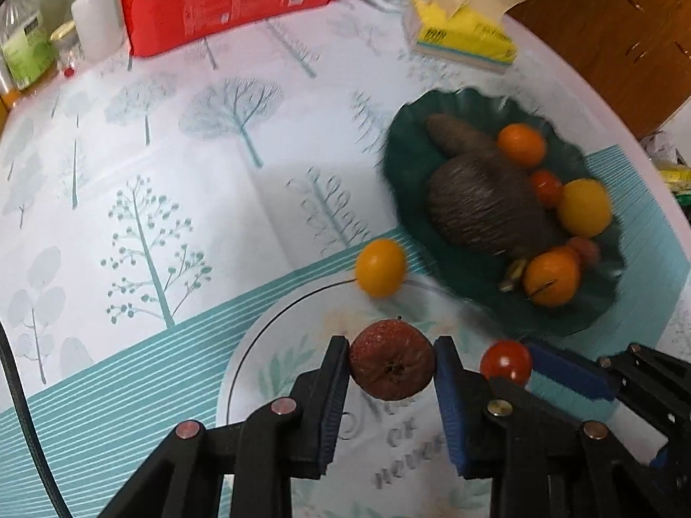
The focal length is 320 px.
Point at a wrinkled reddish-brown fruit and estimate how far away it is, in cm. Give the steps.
Position in the image: (391, 366)
Edges: (360, 332), (423, 389)
Span in pixels = √((423 - 360)² + (389 - 332)²) = 85 px
Real span ≈ 3.1 cm
Distance = focal length × real span / span in pixels = 320 × 3.1 / 85 = 11.7 cm
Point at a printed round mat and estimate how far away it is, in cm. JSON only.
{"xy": [262, 361], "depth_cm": 17.2}
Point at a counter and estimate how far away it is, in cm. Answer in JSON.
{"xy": [125, 182], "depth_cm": 18.7}
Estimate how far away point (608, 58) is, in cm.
114.5
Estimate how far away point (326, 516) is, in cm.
14.3
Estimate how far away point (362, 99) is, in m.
0.274
